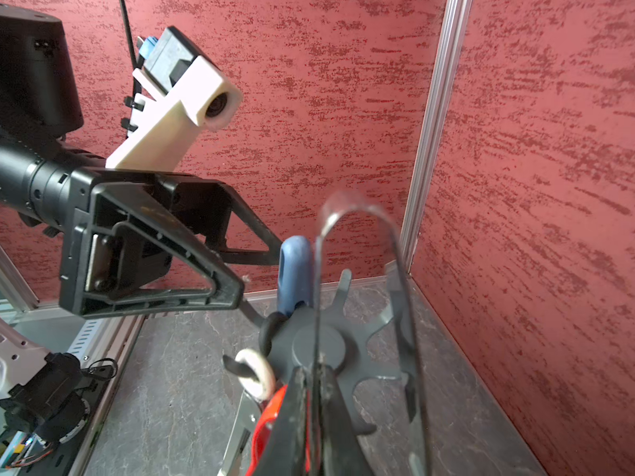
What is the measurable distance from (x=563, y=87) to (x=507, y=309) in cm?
33.3

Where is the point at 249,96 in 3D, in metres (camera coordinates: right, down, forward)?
(-0.139, -0.269, 0.534)

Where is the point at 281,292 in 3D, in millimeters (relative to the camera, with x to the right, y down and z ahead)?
(-21, 29, 155)

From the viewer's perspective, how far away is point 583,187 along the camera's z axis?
355 mm

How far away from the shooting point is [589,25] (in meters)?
0.33

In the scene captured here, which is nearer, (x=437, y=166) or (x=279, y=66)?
(x=279, y=66)

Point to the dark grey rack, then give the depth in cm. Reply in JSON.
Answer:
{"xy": [338, 347], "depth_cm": 13.5}

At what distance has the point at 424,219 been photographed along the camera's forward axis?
72.9 centimetres

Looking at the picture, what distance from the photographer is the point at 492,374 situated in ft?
1.79

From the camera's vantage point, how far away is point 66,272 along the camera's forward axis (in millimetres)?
128

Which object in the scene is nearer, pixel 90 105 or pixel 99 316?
pixel 99 316

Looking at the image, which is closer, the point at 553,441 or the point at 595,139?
the point at 595,139

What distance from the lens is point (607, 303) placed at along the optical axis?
1.125ft

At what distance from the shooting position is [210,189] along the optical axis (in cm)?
21.1

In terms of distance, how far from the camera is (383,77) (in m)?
0.57

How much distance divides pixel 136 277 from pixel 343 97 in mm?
546

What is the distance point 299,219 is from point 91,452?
1.875ft

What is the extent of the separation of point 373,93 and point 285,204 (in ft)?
1.02
